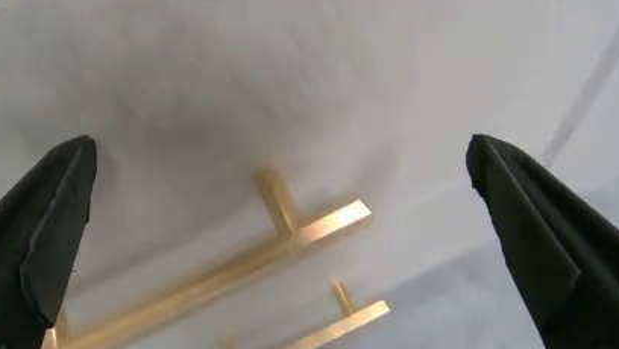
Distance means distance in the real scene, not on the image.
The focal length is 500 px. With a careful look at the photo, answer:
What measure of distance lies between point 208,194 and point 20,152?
0.216 feet

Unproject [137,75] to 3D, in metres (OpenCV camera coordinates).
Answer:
(-0.041, -0.024, 0.113)

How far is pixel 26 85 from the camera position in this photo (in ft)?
0.34

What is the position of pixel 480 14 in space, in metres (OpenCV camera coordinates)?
(0.050, -0.048, 0.153)

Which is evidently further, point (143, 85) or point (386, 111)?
point (386, 111)

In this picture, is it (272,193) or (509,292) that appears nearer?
(272,193)

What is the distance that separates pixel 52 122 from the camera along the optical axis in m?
0.11

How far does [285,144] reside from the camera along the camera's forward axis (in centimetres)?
16.5

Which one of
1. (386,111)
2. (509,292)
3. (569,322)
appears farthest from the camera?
(509,292)

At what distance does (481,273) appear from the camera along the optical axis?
1.880ft

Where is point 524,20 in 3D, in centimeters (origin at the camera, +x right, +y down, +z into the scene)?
(6.8, -5.0, 16.6)

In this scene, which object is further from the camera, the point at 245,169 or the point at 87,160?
the point at 245,169

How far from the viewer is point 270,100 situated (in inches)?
5.61

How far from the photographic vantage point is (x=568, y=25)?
0.597 ft

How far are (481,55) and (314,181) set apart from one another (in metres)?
0.07

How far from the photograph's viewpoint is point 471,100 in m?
0.20

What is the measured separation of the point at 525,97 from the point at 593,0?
47 mm

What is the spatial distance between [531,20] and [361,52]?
0.06 metres

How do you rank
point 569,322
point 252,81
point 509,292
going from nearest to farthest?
1. point 569,322
2. point 252,81
3. point 509,292

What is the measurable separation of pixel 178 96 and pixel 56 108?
0.03 meters

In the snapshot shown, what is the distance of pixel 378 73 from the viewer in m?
0.15

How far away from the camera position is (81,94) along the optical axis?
11.1cm
